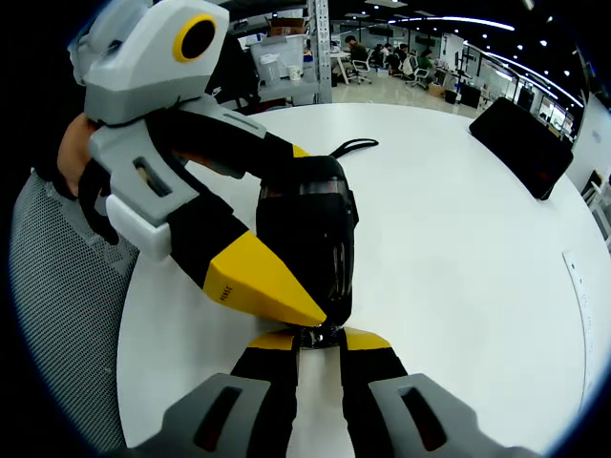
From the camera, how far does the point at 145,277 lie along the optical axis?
0.16 meters

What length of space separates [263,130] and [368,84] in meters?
4.40

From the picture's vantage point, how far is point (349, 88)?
298.7cm

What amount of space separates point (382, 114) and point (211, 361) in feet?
1.45

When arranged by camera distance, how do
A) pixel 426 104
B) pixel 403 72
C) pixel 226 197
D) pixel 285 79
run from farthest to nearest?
1. pixel 403 72
2. pixel 426 104
3. pixel 285 79
4. pixel 226 197

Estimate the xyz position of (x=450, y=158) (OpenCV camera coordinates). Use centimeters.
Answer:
(20.0, -10.9, 23.2)

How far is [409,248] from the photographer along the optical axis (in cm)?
15.4

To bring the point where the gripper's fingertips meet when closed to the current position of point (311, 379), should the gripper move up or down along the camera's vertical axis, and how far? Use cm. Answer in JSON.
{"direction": "down", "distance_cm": 2.9}

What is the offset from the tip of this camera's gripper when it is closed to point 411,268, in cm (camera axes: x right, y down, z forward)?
(7.3, -3.5, 1.7)

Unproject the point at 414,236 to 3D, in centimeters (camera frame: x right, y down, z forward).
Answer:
(8.8, 0.2, 16.0)

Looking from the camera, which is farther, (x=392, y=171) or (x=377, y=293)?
(x=392, y=171)

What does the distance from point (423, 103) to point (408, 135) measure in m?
3.39

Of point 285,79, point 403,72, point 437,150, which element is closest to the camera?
point 437,150

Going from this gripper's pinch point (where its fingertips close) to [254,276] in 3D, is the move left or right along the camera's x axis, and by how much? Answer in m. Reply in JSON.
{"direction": "left", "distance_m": 0.024}

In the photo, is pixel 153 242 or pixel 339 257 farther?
pixel 339 257

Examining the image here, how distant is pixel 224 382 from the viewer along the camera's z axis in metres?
0.05

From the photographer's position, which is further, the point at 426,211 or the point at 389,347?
the point at 426,211

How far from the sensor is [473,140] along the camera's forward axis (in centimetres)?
27.7

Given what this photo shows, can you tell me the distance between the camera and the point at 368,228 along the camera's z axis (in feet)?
0.56

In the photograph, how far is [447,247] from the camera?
0.490ft

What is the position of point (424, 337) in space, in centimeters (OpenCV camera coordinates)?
(7.6, 7.1, 11.0)

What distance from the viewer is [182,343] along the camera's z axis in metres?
0.12

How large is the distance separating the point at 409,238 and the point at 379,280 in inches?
1.92

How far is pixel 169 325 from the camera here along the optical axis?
0.13 m

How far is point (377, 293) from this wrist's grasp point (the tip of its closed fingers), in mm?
47

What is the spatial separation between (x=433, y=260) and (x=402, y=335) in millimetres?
67

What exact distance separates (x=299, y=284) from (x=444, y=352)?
0.383 feet
